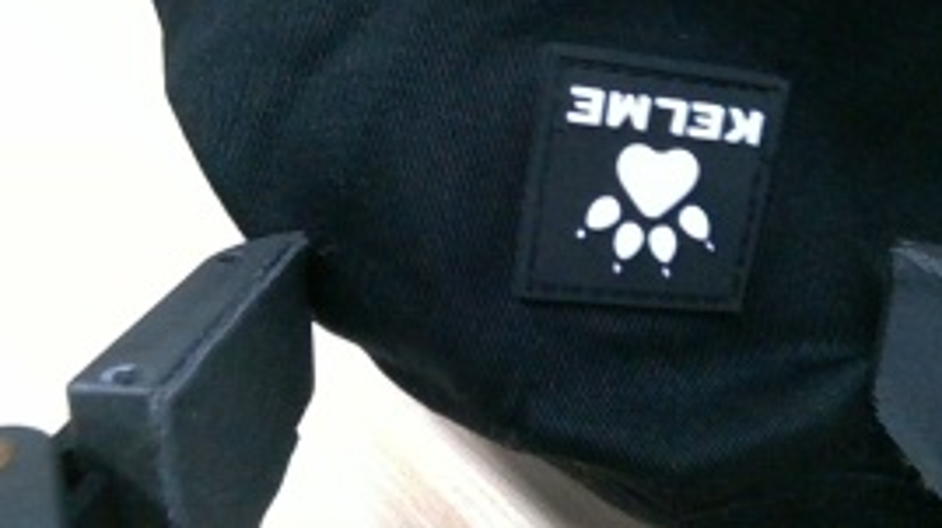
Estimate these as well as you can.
Relative to where the square label is in the frame, is the crown up or down? Answer: up
Hey, can you tell me if the square label is wider than 0.01m? Answer: yes
To get the square label to the horizontal middle of the wrist-camera image, which way does it need to be moved sideways? Answer: left
